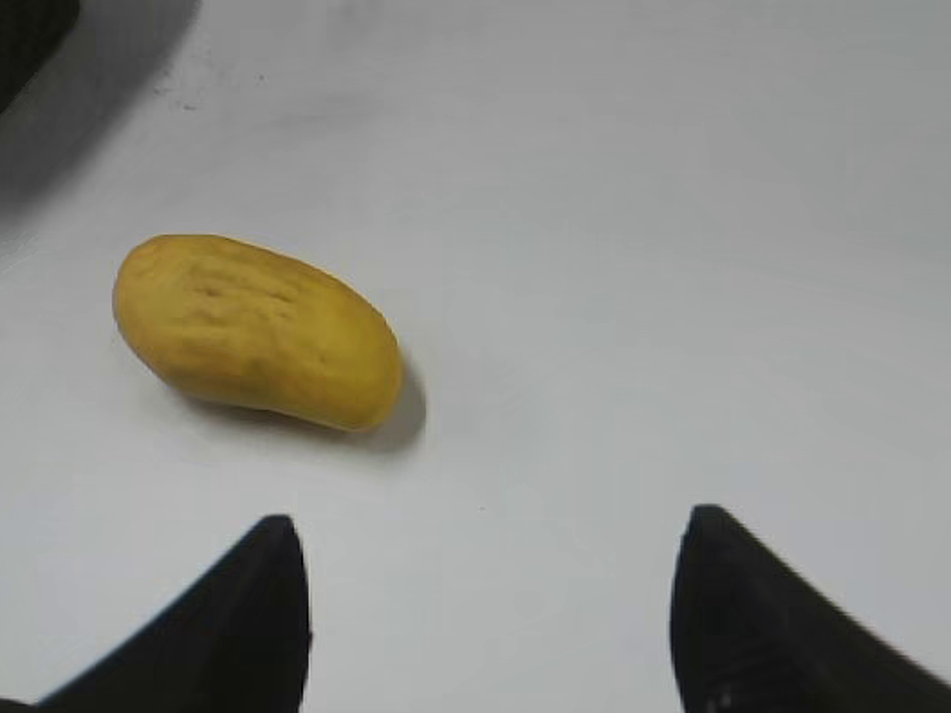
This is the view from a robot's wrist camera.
Wider than 4.2 in? I mean the orange-yellow mango.
No
How long is the orange-yellow mango please?
4.2 in
Give me the range from the camera to the orange-yellow mango.
12.1 in
